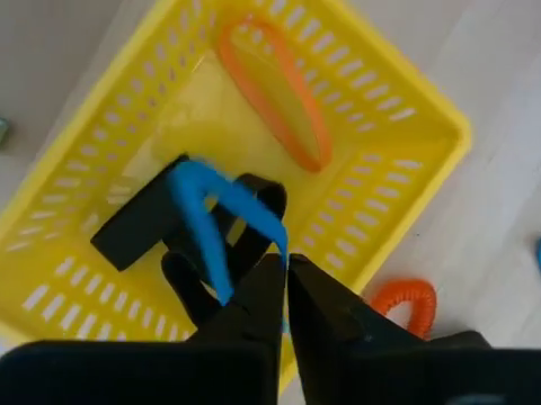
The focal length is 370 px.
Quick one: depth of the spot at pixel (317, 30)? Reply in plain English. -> Maybe 13.5 cm.
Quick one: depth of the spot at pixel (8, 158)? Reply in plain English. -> Maybe 15.3 cm.
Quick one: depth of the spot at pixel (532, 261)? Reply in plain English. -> Maybe 22.3 cm.
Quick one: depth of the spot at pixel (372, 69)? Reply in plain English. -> Maybe 13.6 cm.
